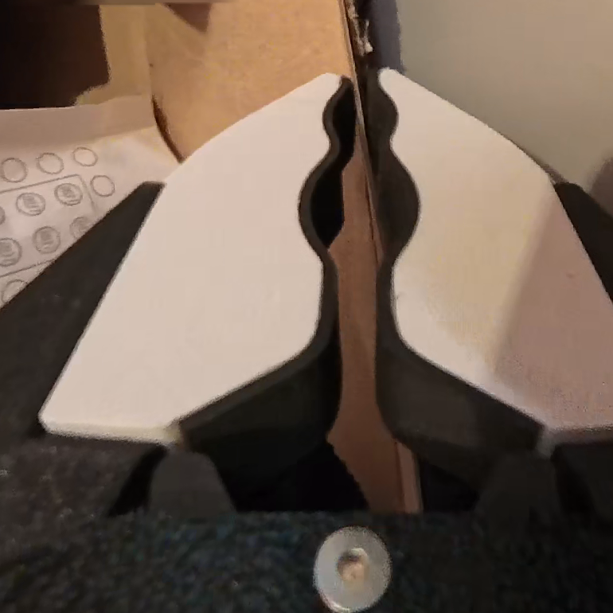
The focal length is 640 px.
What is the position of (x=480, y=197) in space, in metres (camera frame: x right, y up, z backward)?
(0.025, 0.016, -0.089)

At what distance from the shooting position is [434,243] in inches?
3.30

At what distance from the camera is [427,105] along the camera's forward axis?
10.6 cm

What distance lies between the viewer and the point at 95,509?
2.56 inches

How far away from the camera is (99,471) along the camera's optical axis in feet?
0.221

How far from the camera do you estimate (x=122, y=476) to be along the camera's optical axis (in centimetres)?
6.7

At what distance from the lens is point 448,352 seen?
0.073 metres

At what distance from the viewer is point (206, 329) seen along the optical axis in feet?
0.253

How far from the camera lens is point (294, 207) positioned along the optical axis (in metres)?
0.090

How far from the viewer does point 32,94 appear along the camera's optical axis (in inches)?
7.82
